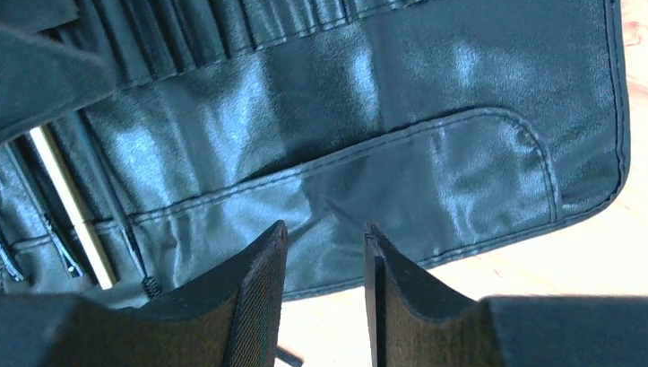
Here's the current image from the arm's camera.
Tell me the distance between the camera and point (99, 231). Report lengths in centimeters. Use a full sentence.
=> Point (99, 231) appears at a camera distance of 22.4 cm.
How far from the camera would you say point (409, 102) is? Report lengths in centimeters. Use a full sentence.
=> The distance between the lens and point (409, 102) is 19.0 cm.
What distance separates point (590, 51) from the camera? Report lengths in centimeters. Use a full sentence.
=> Looking through the camera, point (590, 51) is about 17.8 cm away.
Point (293, 208) — depth? Report lengths in centimeters. Use a full sentence.
=> The scene depth at point (293, 208) is 21.0 cm.
What is the depth value of point (168, 175)? Report lengths in centimeters. Use a full sentence.
=> Measured from the camera, point (168, 175) is 21.1 cm away.
what is distance of point (555, 284) to the camera
Report lengths in centimeters. Use a full sentence.
=> From the viewpoint of this photo, point (555, 284) is 21.9 cm away.
More than 30 cm between the camera and point (257, 141)?
=> no
If you stretched a string from point (555, 284) straight to point (99, 231), how long would it be? Report lengths in centimeters. Use a full sentence.
=> A straight line from point (555, 284) to point (99, 231) would be 26.5 cm long.
